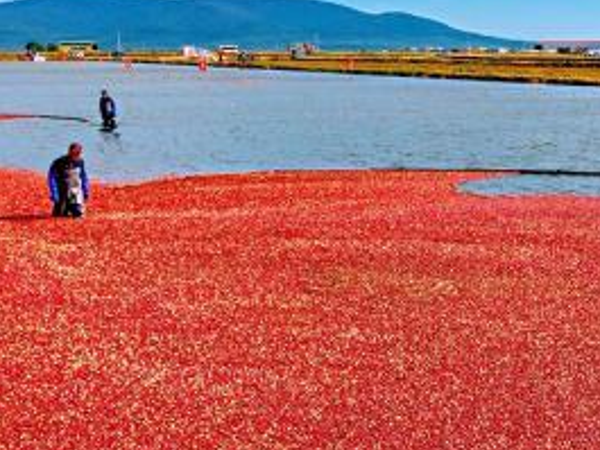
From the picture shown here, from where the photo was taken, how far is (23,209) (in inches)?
1184

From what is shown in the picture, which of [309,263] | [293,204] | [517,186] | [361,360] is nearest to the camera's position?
[361,360]

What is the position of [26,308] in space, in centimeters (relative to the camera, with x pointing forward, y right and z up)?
(1770, -511, -161)

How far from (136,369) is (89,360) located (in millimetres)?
919

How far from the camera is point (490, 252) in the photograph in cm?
2287

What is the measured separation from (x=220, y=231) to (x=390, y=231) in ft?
15.8

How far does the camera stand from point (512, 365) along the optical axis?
47.0 ft

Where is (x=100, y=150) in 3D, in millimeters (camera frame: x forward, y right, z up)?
(51840, -10862, 4071)

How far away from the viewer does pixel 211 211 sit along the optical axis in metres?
29.8

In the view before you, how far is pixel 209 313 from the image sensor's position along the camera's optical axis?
17.5 m

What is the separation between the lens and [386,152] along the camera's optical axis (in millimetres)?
49880

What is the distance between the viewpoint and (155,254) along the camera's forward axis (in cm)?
2287

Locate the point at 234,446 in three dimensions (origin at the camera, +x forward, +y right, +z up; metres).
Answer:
(11.55, -0.83, -2.85)

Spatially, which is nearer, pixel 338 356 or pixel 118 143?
pixel 338 356

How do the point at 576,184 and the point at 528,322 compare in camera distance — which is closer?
the point at 528,322

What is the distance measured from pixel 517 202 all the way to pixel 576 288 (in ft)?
42.1

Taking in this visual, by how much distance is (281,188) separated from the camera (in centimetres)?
3523

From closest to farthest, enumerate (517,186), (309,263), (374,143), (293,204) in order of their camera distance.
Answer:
(309,263) < (293,204) < (517,186) < (374,143)

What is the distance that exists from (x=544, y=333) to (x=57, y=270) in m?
11.1

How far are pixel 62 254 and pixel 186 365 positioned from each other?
30.1ft

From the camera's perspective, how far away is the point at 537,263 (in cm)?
2156

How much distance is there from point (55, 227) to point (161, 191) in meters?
8.64

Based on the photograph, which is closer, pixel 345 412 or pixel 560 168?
pixel 345 412
